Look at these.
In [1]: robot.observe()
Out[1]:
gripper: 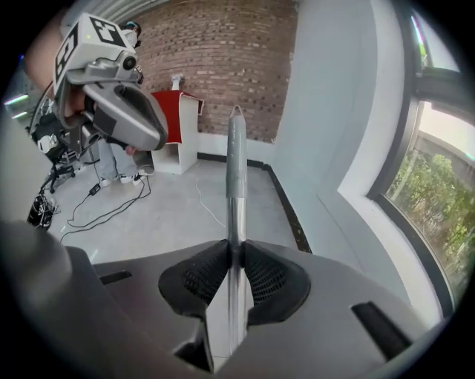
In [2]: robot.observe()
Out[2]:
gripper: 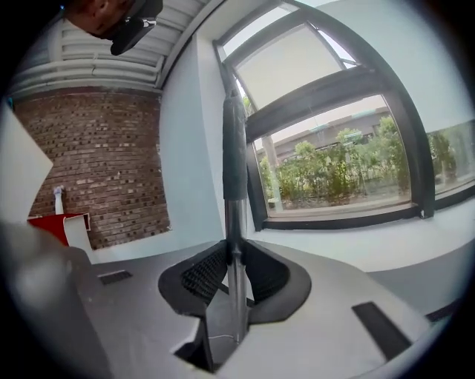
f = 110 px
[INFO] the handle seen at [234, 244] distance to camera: 10.3 centimetres.
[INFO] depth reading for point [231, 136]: 10.2 centimetres.
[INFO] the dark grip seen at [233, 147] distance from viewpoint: 10.2 centimetres.
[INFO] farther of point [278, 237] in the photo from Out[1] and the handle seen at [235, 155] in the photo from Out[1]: Point [278, 237] in the photo from Out[1].
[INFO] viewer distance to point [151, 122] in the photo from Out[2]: 122.9 centimetres.
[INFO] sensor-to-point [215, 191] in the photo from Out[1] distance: 90.0 centimetres.
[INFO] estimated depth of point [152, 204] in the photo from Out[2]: 116.2 centimetres.
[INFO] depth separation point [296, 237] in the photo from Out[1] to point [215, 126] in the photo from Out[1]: 67.6 centimetres.
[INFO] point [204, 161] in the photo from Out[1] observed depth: 139.6 centimetres.
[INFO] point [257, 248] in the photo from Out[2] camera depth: 8.9 centimetres.
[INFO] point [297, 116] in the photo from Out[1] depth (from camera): 76.0 centimetres.
